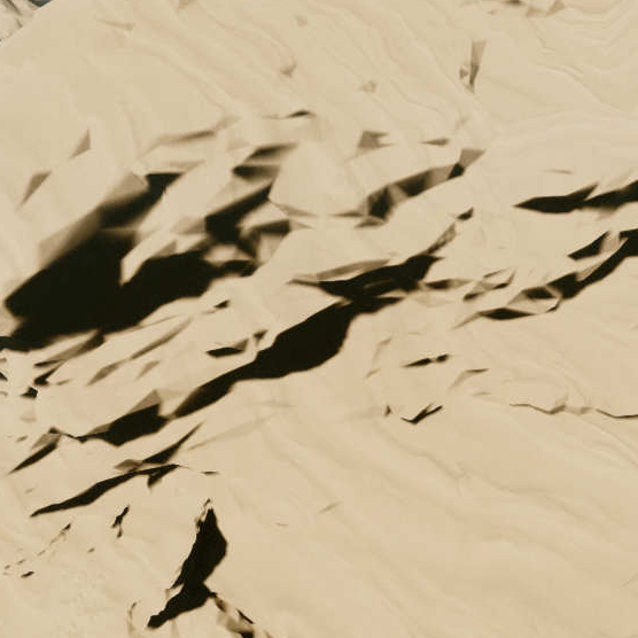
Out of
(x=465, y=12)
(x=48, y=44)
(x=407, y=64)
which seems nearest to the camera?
(x=48, y=44)

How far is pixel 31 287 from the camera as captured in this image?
9833 mm

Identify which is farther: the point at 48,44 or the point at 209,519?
the point at 209,519

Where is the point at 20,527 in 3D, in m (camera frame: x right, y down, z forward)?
(-11.04, 7.72, 14.06)

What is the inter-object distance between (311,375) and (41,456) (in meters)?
10.8

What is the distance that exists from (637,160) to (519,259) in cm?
375

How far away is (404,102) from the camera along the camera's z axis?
11.4m

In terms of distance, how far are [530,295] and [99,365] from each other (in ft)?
44.1

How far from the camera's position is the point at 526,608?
8.95 metres

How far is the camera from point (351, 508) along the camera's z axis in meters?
11.6

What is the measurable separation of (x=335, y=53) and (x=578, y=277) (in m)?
10.4

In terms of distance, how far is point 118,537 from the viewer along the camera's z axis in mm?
13319

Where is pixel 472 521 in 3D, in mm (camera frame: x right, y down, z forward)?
(4549, 5995, 10614)

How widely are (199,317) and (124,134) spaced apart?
508 cm

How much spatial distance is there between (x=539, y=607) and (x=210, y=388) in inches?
428

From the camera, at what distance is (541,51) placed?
13.4 metres

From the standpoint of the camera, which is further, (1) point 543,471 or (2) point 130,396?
(2) point 130,396

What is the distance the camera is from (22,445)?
13991 mm

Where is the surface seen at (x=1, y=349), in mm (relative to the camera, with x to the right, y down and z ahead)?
(-9904, 957, 11956)

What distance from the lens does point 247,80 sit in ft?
31.0

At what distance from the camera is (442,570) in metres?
10.2

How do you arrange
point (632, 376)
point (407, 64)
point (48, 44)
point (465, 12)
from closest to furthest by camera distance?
point (48, 44)
point (632, 376)
point (407, 64)
point (465, 12)

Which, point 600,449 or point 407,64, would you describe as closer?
point 600,449
